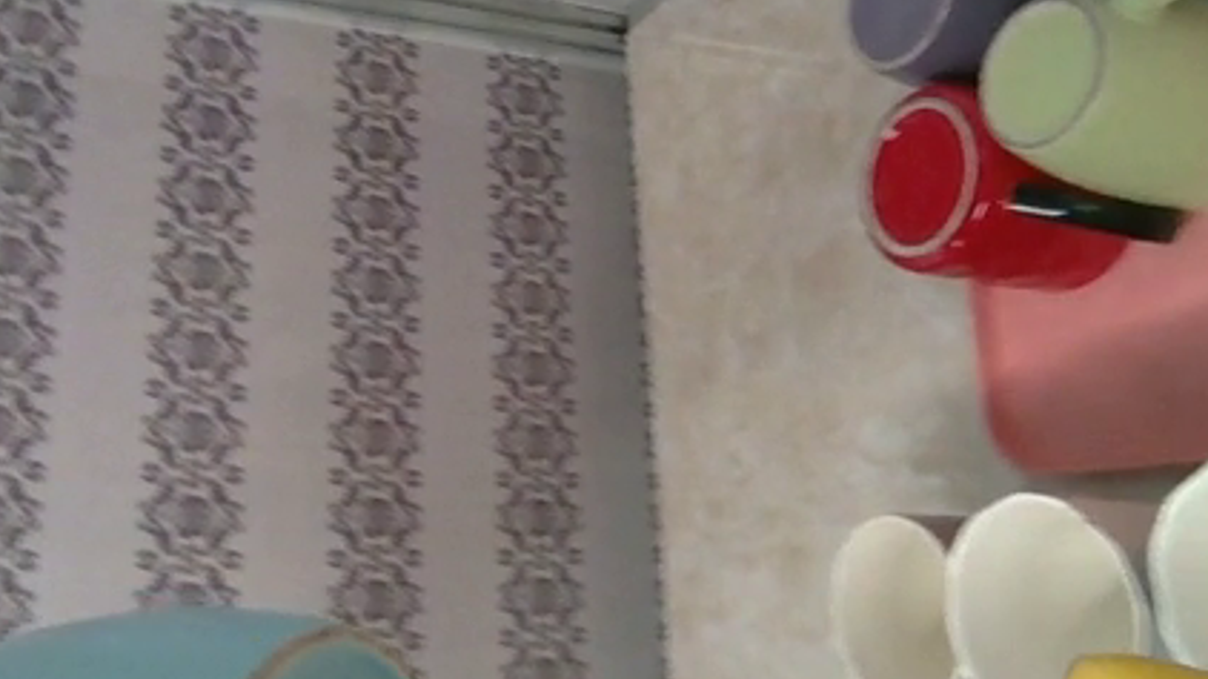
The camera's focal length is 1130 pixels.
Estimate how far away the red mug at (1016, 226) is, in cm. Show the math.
Actual size ≈ 11.1 cm
Endpoints: (877, 141), (1096, 276)
Size in the image = sqrt((1096 - 877)^2 + (276 - 141)^2) = 257 px
Depth = focal length * actual size / size in the image = 1130 * 11.1 / 257 = 48.8 cm
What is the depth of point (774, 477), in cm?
72.0
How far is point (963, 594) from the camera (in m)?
0.420
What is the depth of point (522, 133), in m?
0.976
